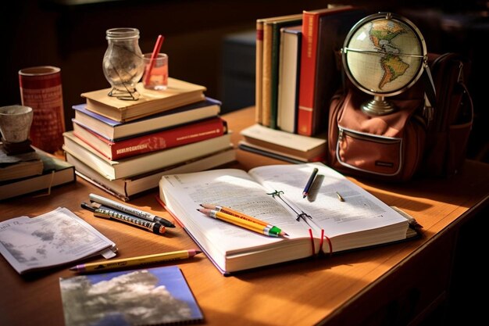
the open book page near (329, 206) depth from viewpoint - 131cm
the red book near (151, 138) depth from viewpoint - 141cm
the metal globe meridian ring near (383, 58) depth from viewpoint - 140cm
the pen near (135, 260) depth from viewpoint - 119cm
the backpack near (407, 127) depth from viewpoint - 142cm
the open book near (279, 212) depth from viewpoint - 128cm
